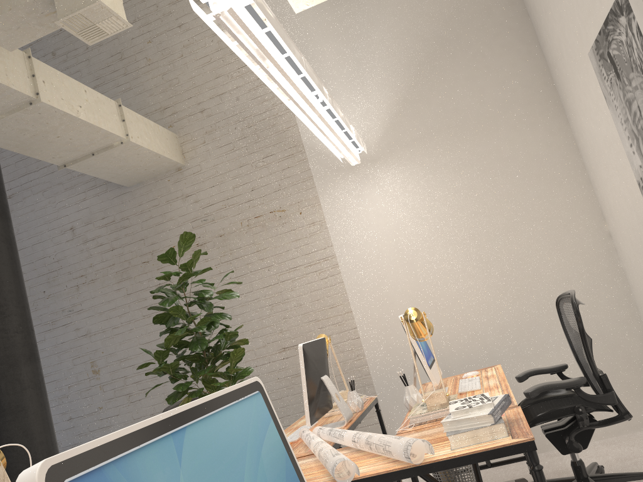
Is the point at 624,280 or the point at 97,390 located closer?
the point at 624,280

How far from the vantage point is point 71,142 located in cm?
388

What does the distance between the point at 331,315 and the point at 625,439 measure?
2.24 m

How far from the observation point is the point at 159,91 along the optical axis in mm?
5049

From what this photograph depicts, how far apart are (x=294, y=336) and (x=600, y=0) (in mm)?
3088

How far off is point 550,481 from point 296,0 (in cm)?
305

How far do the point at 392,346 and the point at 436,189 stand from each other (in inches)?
49.9

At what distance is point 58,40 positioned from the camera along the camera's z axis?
5.38m

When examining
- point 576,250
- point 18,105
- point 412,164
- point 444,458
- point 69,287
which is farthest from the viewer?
point 69,287

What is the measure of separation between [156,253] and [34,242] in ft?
4.28

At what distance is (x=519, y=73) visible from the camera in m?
4.25

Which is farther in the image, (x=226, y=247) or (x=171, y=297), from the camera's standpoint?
(x=226, y=247)

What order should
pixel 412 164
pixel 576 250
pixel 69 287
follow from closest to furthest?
1. pixel 576 250
2. pixel 412 164
3. pixel 69 287

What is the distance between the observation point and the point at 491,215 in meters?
4.22

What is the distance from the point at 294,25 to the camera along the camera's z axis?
4.76 metres

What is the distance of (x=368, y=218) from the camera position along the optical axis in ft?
14.7

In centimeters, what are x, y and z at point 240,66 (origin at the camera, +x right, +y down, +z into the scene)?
(-71, -160, 486)

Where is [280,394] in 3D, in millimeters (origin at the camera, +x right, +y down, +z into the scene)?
(-331, 1183, 4544)

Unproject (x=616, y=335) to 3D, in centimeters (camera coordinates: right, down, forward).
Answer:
(209, 61, 394)

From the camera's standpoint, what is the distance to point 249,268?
4696 mm

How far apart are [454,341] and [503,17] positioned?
253cm

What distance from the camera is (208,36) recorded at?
16.3 ft

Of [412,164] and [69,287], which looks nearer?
[412,164]
